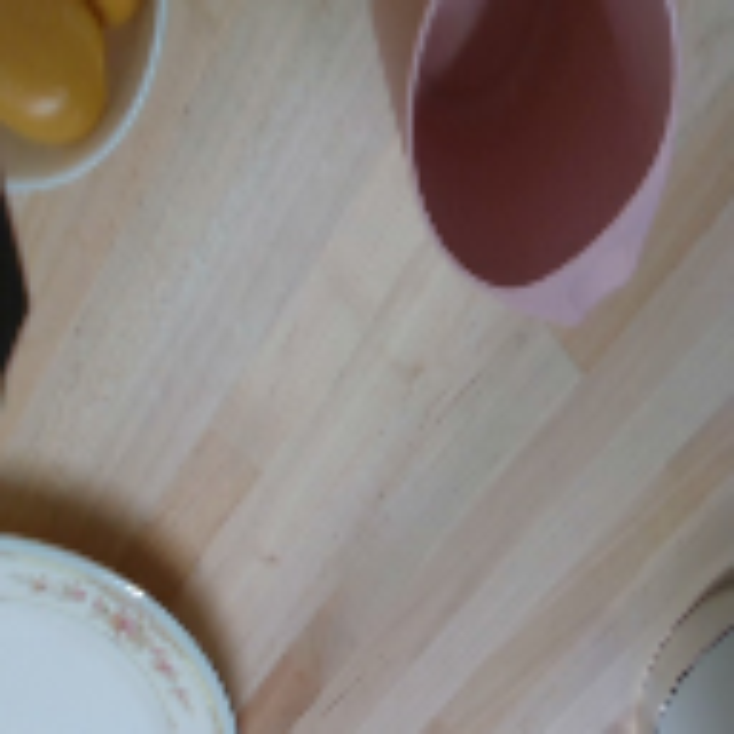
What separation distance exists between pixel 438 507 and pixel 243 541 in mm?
105

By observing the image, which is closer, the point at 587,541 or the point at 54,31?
the point at 54,31

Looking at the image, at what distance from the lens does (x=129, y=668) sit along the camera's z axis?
390 mm

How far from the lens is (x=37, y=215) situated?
11.63 inches

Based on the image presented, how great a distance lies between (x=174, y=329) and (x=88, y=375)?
4.4cm

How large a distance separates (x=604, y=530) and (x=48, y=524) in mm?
296

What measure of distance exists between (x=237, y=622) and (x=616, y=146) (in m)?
0.282

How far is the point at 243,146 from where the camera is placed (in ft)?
0.956

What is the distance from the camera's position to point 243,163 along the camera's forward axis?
0.294 metres

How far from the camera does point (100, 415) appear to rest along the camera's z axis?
1.111 ft

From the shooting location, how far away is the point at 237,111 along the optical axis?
0.285 metres

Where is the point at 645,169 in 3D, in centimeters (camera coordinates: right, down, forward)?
(8.1, -4.3, 21.0)

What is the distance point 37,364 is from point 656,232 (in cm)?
28.4

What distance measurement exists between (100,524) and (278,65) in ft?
0.653

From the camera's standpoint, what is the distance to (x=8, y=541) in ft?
1.098

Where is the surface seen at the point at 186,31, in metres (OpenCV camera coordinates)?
(-0.069, -0.095, 0.272)

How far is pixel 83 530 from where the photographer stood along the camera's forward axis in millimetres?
365

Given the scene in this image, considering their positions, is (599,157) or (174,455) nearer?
(599,157)

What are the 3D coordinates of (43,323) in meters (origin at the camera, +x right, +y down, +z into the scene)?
(-0.144, -0.014, 0.317)

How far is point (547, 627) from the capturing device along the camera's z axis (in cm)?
42.7
